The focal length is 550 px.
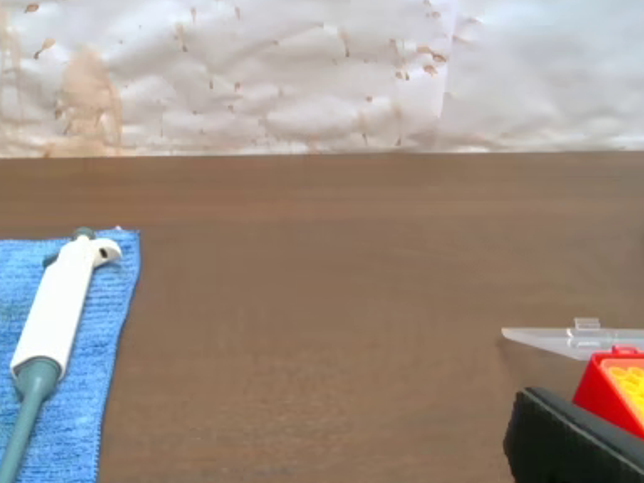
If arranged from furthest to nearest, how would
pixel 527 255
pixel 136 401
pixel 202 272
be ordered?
1. pixel 527 255
2. pixel 202 272
3. pixel 136 401

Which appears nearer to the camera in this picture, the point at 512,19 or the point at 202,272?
the point at 202,272

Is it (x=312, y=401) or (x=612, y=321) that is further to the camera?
(x=612, y=321)

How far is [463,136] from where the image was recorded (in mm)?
663

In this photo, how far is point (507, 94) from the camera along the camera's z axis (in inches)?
25.57

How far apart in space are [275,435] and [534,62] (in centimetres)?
52.2

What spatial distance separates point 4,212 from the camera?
0.461m

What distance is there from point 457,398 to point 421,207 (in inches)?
9.41

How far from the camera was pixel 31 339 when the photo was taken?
302mm

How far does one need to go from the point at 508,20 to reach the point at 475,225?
245 mm

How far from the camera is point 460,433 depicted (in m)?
0.315

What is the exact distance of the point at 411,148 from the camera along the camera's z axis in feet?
2.153

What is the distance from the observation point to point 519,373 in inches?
14.19

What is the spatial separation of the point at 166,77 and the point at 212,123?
0.230 feet

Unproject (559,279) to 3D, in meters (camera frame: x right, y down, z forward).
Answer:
(0.180, 0.029, 0.456)

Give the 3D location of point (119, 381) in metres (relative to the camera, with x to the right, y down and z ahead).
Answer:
(-0.121, 0.084, 0.312)

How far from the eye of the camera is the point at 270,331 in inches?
14.45

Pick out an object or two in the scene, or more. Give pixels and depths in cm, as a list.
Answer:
- white pipette (56, 326): 31.3 cm
- pale papered wall (244, 19): 54.8 cm
